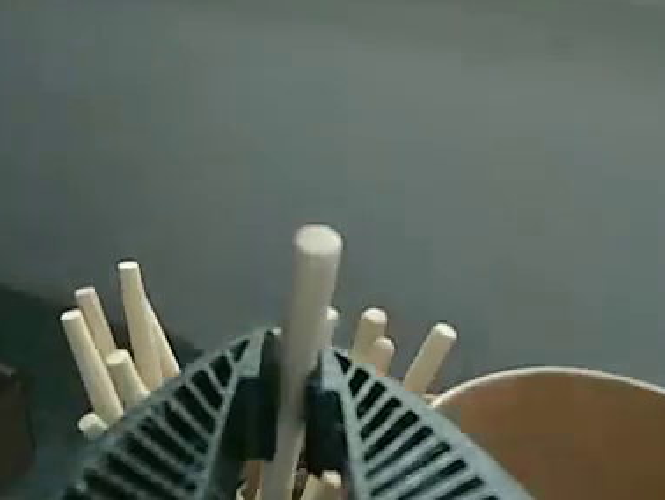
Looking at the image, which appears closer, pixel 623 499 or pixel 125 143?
pixel 623 499

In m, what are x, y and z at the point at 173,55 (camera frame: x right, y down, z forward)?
(-0.085, -0.104, 0.418)

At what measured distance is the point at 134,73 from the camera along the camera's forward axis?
435 millimetres

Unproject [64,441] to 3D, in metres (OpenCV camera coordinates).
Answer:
(-0.138, 0.098, 0.417)

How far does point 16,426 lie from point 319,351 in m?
0.306

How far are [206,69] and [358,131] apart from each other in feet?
0.296

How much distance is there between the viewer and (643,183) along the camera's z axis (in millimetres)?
337

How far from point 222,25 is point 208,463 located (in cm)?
33.2

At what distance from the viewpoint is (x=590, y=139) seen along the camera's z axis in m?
0.338

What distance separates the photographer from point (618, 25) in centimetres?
31.0

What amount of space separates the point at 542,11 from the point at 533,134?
5.4 centimetres

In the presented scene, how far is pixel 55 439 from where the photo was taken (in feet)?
1.372

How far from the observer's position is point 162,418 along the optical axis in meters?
0.106

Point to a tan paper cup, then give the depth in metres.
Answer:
(620, 490), 0.184 metres

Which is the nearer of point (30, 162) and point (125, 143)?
point (125, 143)

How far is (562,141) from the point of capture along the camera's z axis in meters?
0.344

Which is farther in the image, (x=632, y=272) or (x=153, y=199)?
(x=153, y=199)

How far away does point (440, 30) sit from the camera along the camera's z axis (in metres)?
0.346
